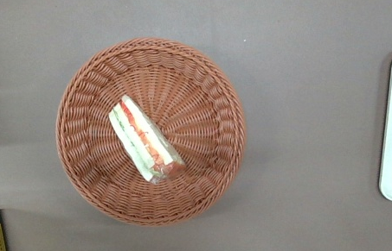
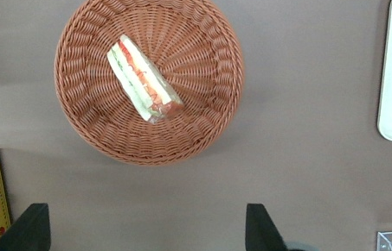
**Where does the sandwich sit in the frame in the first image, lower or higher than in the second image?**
Lower

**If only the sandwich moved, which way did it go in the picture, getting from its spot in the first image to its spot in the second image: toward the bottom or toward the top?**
Toward the top

